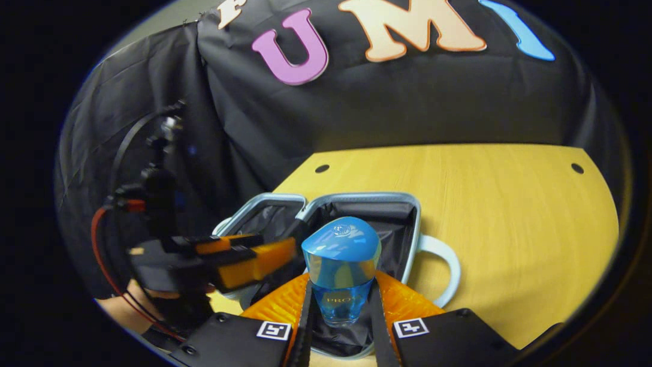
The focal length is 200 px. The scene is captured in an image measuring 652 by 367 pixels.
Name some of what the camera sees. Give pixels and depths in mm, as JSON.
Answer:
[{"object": "black cloth wall", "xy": [407, 105], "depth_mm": 486}]

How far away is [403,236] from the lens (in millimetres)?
293

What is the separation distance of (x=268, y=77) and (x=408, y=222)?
705 millimetres

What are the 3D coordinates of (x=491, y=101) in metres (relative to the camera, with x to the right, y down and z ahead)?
(0.455, -0.269, 0.335)

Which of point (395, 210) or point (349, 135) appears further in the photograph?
point (349, 135)

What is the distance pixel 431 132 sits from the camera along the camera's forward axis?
505 millimetres

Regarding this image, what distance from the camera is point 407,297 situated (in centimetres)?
8.9

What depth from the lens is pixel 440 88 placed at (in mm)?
399

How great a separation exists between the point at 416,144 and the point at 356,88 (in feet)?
0.908

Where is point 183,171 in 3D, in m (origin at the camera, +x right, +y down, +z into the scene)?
(-0.802, -0.083, 0.850)

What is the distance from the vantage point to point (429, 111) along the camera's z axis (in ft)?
1.524

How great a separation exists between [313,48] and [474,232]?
69.3 centimetres

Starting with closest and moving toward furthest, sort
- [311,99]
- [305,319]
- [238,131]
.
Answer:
[305,319] < [311,99] < [238,131]

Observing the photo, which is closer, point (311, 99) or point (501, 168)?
point (501, 168)

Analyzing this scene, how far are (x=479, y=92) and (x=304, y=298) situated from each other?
0.618 metres

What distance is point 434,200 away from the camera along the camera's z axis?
360mm

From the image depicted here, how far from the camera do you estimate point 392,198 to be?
0.321m

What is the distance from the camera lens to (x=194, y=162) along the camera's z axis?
2.776 ft
